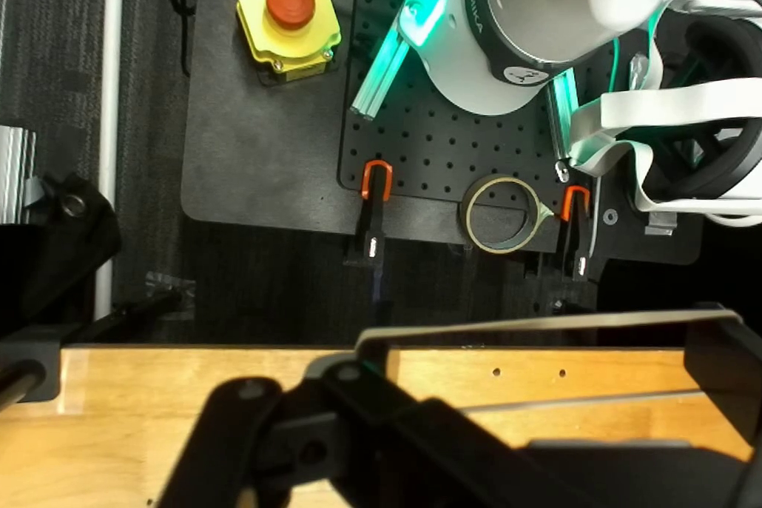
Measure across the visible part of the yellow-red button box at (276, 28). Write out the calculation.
Actual size ~ 8.2 cm
Edge pixels: (245, 38), (333, 10)
Apparent size = sqrt((333 - 245)**2 + (38 - 10)**2) = 92 px
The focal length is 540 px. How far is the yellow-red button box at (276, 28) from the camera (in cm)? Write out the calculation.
Distance = focal length * actual size / apparent size = 540 * 8.2 / 92 = 48.1 cm
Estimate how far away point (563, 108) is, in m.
0.588
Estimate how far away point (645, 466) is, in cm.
9.1
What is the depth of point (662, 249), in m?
0.648
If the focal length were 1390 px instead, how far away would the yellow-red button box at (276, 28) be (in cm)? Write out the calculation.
Distance = focal length * actual size / apparent size = 1390 * 8.2 / 92 = 123.9 cm
